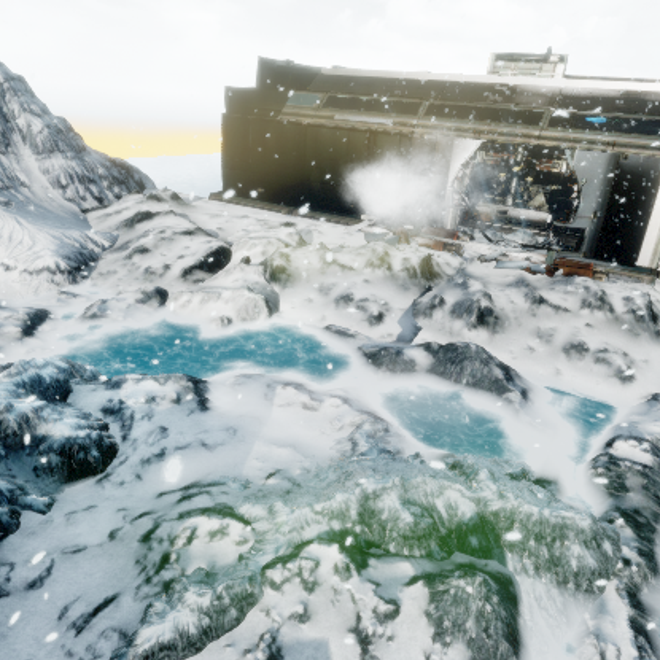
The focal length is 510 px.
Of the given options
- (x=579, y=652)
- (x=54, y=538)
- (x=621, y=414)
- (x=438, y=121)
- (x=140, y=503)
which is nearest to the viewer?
(x=579, y=652)

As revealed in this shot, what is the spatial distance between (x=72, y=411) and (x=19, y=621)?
9.74 ft

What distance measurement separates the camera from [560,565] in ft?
17.6

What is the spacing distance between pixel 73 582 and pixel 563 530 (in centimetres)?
502

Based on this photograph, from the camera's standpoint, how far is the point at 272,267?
12104 mm

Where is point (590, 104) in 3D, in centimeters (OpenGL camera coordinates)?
(749, 648, -1413)

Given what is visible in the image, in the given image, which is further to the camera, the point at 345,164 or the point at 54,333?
the point at 345,164

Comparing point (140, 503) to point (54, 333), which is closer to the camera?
point (140, 503)

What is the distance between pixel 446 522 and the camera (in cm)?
566

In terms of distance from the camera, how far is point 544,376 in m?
9.53

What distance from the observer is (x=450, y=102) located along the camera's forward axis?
49.2 ft

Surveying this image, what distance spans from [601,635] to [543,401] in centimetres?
453

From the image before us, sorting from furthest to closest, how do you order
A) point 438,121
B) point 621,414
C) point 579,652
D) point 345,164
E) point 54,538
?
1. point 345,164
2. point 438,121
3. point 621,414
4. point 54,538
5. point 579,652

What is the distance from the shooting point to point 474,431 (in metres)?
8.26

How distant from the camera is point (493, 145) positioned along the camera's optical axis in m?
21.4

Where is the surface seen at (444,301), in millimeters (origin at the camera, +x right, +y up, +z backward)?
(2528, 647, -11040)

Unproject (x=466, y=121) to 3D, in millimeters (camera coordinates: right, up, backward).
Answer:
(3995, 6072, -14483)

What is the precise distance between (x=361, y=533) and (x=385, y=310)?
6.30 meters

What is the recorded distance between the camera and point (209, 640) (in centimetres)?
446

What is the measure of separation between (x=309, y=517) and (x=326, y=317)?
612cm

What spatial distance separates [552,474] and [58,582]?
6.02 metres

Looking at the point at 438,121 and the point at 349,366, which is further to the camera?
the point at 438,121

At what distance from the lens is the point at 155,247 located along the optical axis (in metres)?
13.3
